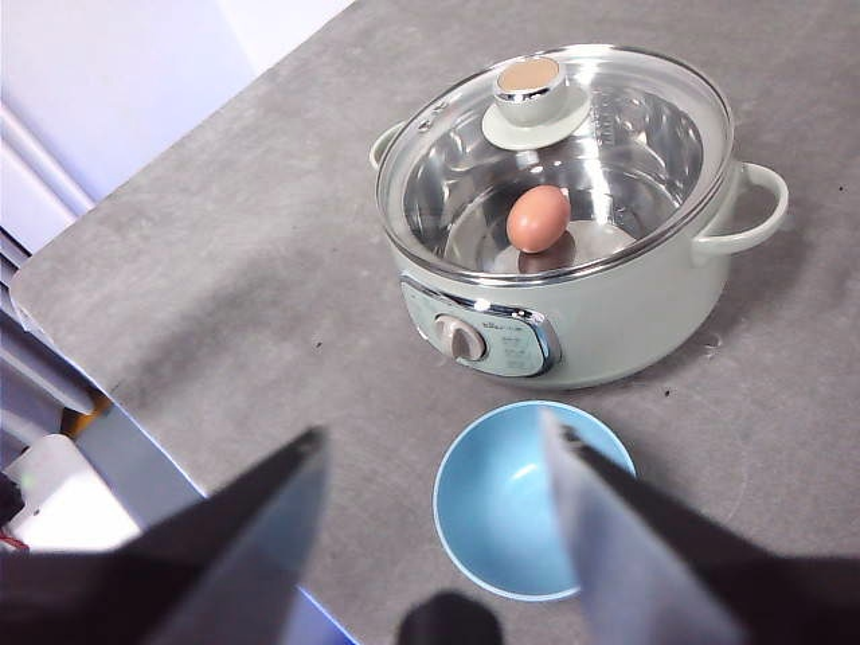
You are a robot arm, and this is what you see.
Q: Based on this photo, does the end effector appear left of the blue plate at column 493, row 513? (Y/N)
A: Y
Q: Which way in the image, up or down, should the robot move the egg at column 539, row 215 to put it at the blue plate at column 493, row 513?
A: Down
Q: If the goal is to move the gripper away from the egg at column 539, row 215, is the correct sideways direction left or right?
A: Left
